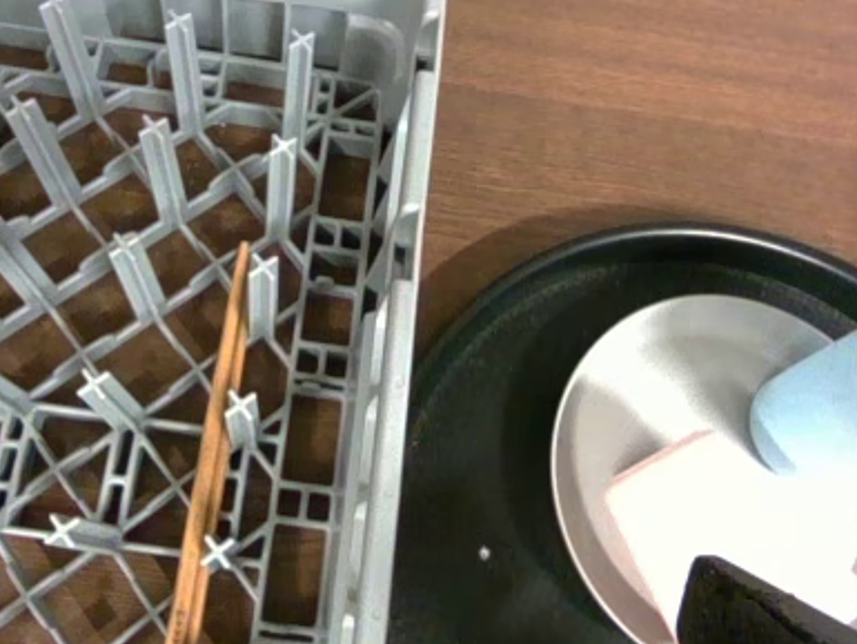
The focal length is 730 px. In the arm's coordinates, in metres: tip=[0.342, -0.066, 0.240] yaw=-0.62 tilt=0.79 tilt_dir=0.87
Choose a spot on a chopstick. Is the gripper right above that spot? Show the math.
Chopstick: at (208, 491)
Where the gripper would land: (283, 593)
Offset right in the image ≈ -0.035 m
Offset up in the image ≈ 0.042 m
Image right, in the arm's axes = (cos(yaw), sin(yaw)) = (cos(-0.62), sin(-0.62)) = (0.814, -0.581)
Image up, in the arm's axes = (-sin(yaw), cos(yaw)) = (0.581, 0.814)
Move = offset right · image right + offset up · image up = -0.035 · (0.814, -0.581) + 0.042 · (0.581, 0.814) = (-0.004, 0.055) m
New position = tip + move = (0.342, -0.066) + (-0.004, 0.055) = (0.338, -0.011) m
Distance to move = √((-0.004)² + 0.055²) = 0.055 m
Lined up (within 0.02 m)? 0.055 ≥ 0.02, so no
